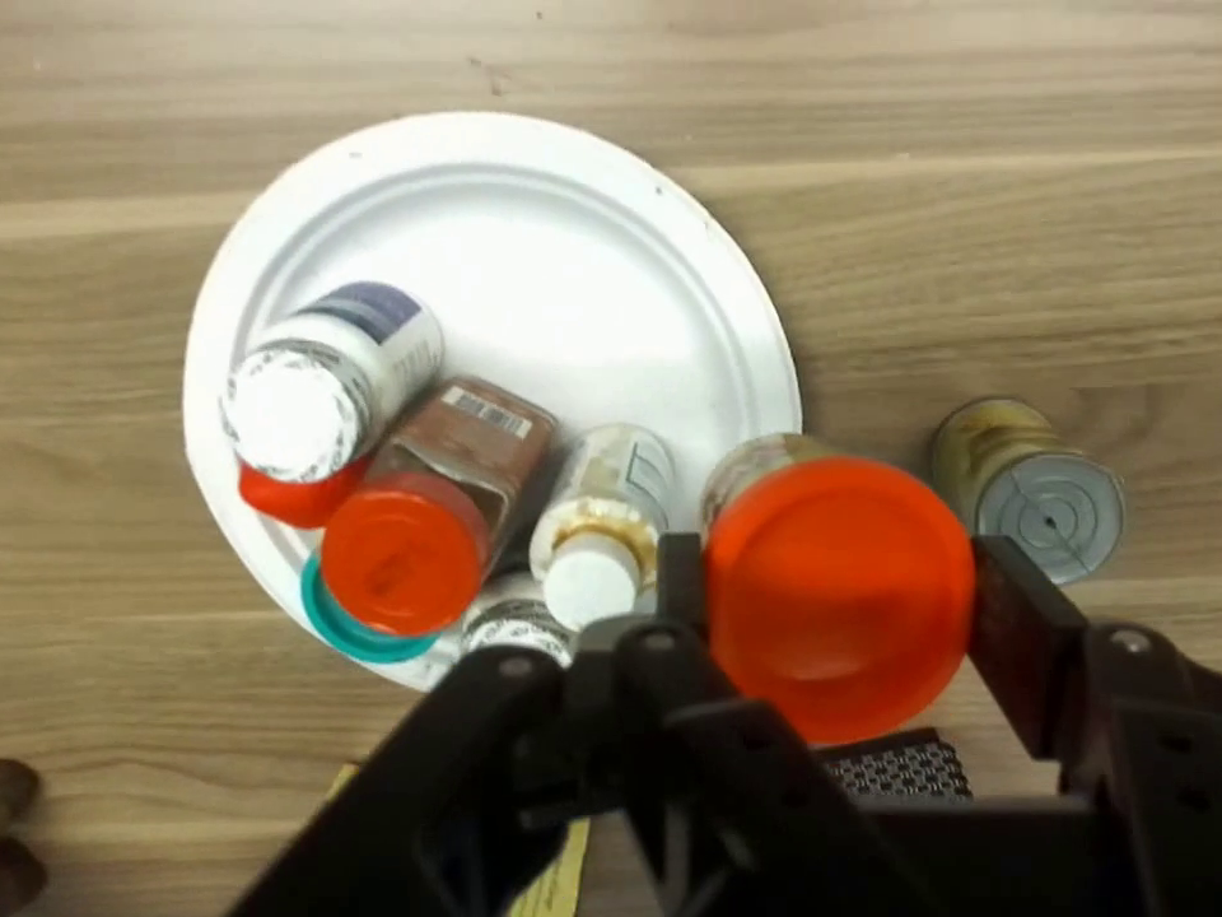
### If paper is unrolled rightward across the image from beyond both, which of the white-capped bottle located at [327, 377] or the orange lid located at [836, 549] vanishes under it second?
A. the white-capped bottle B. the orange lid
B

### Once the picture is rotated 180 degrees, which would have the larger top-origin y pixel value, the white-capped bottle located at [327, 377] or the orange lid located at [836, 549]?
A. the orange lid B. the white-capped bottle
B

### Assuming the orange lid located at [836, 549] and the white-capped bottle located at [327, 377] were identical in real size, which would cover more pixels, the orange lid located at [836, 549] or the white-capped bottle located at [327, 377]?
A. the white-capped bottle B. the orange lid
B

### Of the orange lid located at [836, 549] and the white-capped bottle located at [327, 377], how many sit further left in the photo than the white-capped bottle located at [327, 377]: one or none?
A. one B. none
B

